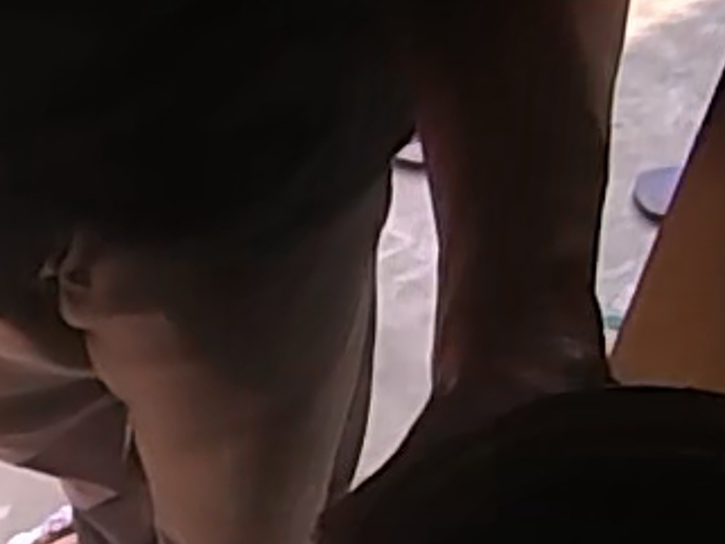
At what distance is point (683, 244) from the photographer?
16.10 inches

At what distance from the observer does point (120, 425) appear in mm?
992

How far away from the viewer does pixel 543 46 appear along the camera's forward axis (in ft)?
1.222

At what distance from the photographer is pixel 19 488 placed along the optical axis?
1.283 metres

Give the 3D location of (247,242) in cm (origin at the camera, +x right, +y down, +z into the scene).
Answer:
(-5.0, -1.3, 54.8)

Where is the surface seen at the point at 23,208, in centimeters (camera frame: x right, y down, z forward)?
(-13.2, -2.5, 49.0)

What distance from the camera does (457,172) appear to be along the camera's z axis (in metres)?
0.362

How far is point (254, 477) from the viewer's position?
0.697 meters

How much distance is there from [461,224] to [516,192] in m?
0.016

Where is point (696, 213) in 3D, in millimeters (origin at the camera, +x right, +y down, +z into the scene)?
(100, -17, 399)

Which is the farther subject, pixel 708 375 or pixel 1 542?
pixel 1 542

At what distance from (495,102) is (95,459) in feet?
2.321

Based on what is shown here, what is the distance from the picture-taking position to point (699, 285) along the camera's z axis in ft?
1.327

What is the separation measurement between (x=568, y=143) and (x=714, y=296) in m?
0.077

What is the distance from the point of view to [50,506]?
1.267 metres

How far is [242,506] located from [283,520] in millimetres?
35

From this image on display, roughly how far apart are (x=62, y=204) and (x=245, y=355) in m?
0.154

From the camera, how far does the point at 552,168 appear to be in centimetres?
35.3

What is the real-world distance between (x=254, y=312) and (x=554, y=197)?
268 millimetres
